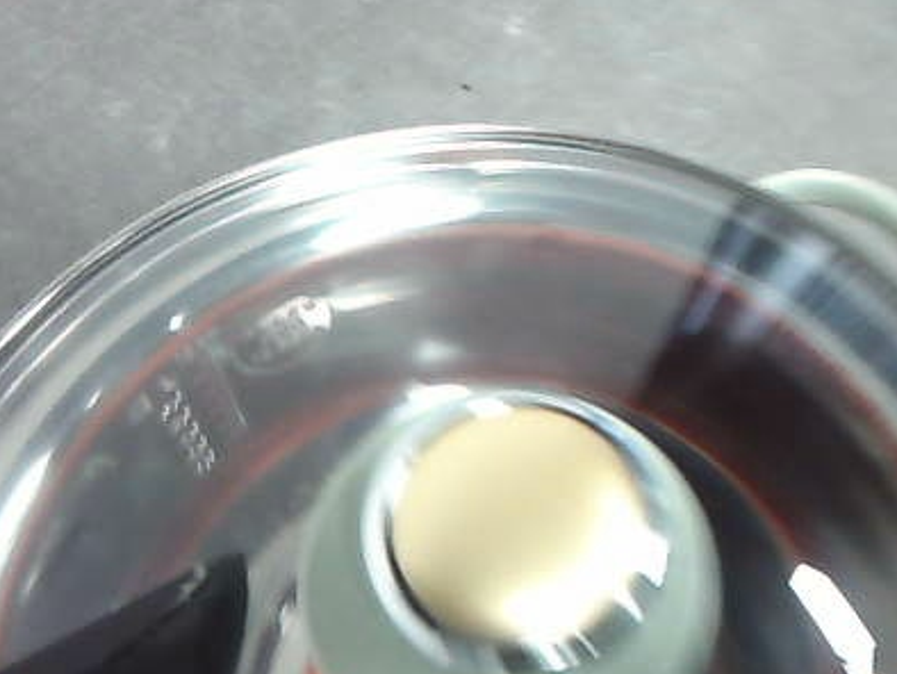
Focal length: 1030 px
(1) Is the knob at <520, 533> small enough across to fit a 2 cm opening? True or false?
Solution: False
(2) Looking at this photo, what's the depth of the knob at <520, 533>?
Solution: About 6.3 in
